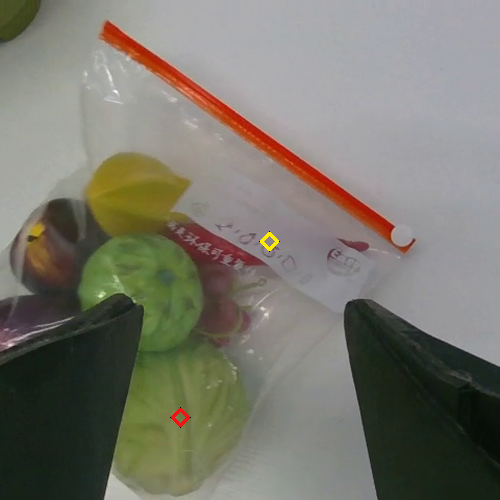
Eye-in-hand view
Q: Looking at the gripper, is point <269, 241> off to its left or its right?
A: right
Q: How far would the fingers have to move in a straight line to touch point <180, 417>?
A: 14.3 cm
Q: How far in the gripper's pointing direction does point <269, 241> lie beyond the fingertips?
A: 15.8 cm
